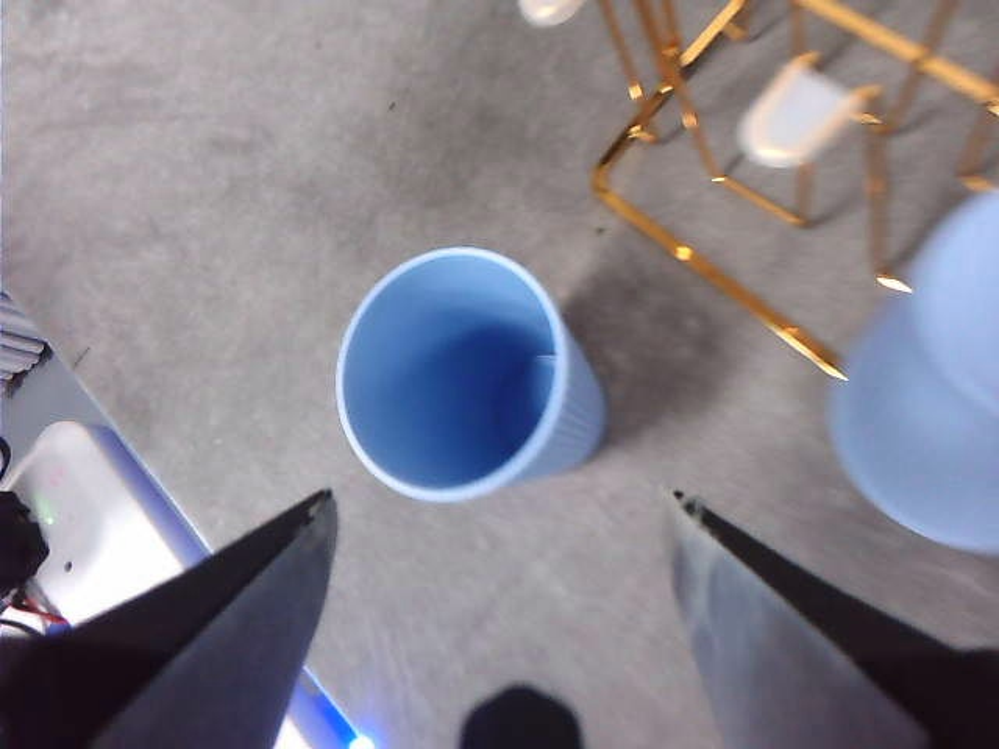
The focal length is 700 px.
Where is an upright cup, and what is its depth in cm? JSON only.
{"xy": [461, 376], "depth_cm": 29.7}
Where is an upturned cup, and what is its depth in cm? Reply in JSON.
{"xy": [937, 406], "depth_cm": 16.2}
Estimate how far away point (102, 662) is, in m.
0.064
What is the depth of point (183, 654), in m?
0.077
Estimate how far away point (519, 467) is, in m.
0.214
